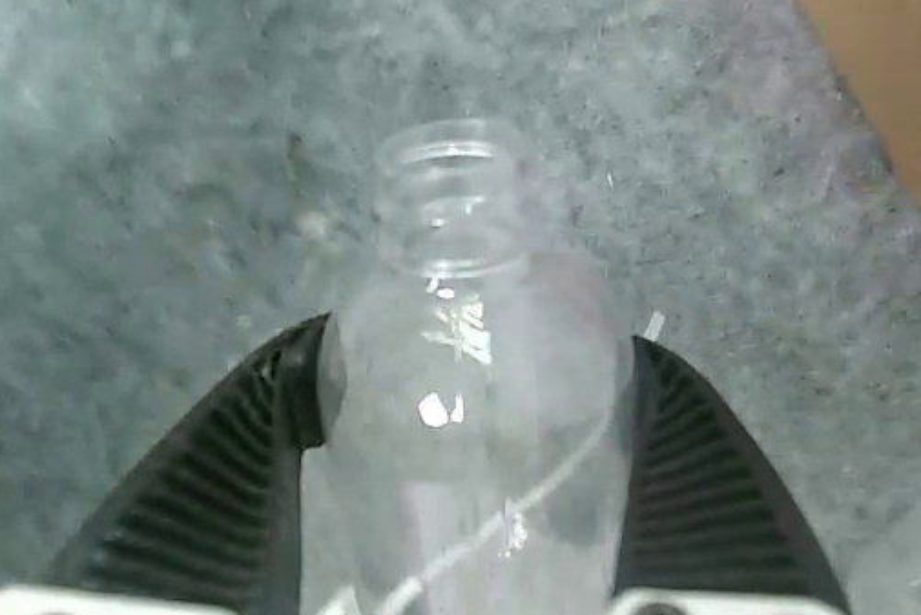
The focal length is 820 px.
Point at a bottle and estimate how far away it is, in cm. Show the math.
Pixel: (513, 521)
Endpoints: (320, 388), (626, 388)
Size in the image = 626 - 320 = 306 px
Physical size ≈ 4.5 cm
Distance = focal length · physical size / size in the image = 820 · 4.5 / 306 = 12.1 cm
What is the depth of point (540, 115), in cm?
20.7
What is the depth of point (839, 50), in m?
0.20
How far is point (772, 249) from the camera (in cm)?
21.2
